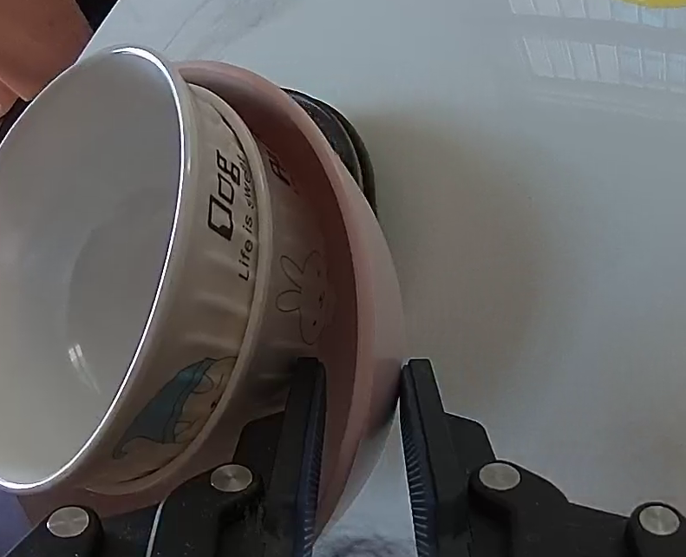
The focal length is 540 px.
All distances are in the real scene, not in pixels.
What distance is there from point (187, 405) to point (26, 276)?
0.092 m

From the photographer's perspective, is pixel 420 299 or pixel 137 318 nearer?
pixel 137 318

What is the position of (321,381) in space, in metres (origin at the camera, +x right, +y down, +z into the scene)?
(-0.004, 0.020, 0.104)

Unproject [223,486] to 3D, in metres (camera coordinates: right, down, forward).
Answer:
(-0.018, 0.032, 0.077)

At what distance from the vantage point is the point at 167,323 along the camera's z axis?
0.086m

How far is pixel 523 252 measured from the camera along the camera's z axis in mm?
225

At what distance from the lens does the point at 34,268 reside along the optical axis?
15.2 cm

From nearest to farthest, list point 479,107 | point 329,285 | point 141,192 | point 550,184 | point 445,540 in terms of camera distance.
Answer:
point 445,540 → point 329,285 → point 141,192 → point 550,184 → point 479,107

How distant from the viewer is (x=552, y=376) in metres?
0.203

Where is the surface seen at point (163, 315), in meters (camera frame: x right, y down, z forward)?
(-0.030, 0.006, 0.085)

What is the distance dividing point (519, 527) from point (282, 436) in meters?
0.042

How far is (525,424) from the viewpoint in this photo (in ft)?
0.662

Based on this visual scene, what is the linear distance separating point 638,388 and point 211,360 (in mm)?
167

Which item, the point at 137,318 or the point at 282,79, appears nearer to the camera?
the point at 137,318

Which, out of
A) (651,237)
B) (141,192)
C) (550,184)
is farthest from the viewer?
(550,184)

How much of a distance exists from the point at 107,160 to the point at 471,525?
135mm

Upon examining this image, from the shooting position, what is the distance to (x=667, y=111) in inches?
8.20

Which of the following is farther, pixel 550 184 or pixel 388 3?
pixel 388 3

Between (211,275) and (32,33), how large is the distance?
2.229m

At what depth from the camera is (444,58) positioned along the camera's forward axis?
28.1 centimetres

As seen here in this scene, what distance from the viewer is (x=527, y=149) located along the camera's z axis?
23.9 centimetres

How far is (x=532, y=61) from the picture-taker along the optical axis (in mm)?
253

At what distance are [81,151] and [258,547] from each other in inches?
4.93
